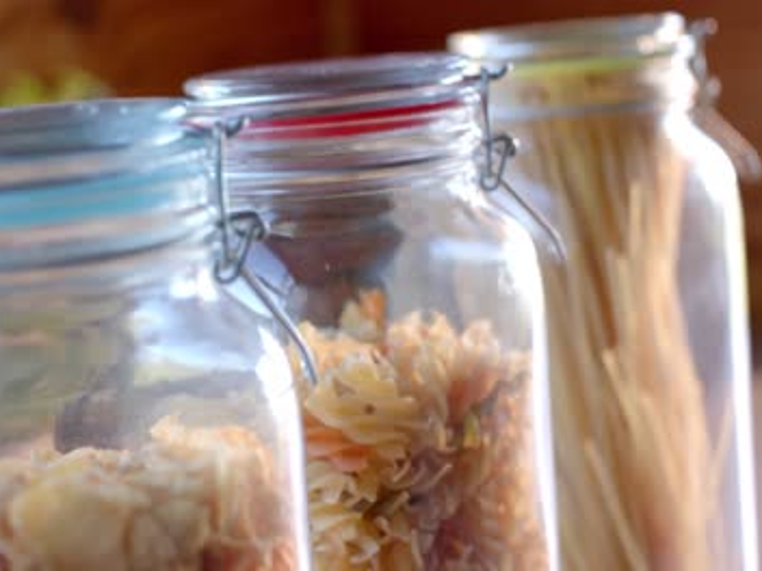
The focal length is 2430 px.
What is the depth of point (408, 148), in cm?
73.0
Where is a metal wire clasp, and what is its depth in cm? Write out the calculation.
Location: (241, 245)
Endpoints: (213, 128), (314, 383)
Apparent size = √((314 − 213)² + (383 − 128)²) = 274 px
Physical size ≈ 7.6 cm
Depth = focal length × physical size / apparent size = 2430 × 7.6 / 274 = 67.4 cm
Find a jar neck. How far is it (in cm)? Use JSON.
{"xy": [20, 269], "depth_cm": 62.6}
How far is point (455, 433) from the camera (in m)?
0.725
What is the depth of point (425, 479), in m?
0.718
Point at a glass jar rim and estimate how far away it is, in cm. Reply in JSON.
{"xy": [14, 133], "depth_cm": 62.1}
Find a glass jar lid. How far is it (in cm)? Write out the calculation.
Location: (343, 113)
Endpoints: (195, 122), (479, 102)
Apparent size = √((479 − 195)² + (122 − 102)²) = 285 px
Physical size ≈ 8.4 cm
Depth = focal length × physical size / apparent size = 2430 × 8.4 / 285 = 71.6 cm
